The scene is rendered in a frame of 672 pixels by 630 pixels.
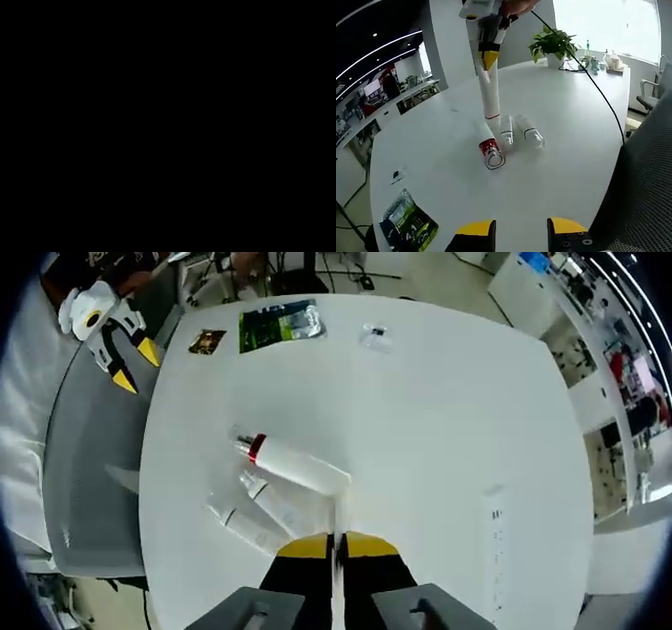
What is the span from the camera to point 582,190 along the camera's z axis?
0.188 metres

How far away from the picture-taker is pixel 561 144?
11.42 inches

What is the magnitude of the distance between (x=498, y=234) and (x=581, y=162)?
0.186 m

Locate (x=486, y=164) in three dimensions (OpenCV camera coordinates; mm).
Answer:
(-34, 74, 280)

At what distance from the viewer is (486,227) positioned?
8.6cm

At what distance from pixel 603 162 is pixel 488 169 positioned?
21.8 cm

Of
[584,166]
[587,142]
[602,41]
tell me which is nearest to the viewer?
[584,166]

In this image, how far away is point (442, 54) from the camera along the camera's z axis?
230.6cm

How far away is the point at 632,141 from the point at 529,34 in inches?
110.40

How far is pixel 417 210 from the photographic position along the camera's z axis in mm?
209

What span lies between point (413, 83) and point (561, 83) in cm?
393.3

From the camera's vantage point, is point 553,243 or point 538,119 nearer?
point 553,243

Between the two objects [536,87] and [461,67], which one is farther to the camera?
[461,67]

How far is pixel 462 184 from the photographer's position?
9.82 inches

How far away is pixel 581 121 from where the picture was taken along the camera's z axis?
1.160 feet

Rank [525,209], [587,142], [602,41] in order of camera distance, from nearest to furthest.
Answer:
[525,209]
[587,142]
[602,41]

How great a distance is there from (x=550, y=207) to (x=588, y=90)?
0.548m

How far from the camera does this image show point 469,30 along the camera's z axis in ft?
10.072

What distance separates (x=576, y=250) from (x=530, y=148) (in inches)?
9.79

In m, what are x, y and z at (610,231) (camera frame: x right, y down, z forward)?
(0.138, 0.132, 0.119)

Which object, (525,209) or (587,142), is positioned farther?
(587,142)

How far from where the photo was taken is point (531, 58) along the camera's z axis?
103.66 inches

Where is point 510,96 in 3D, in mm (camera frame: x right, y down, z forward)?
(25, -116, 592)
